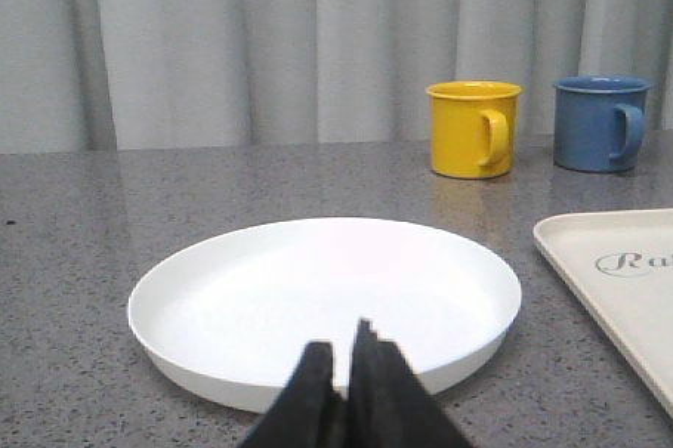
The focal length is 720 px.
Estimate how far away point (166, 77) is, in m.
0.699
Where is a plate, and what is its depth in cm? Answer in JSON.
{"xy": [326, 293], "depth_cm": 39.3}
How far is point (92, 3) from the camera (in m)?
0.683
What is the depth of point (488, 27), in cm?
69.8
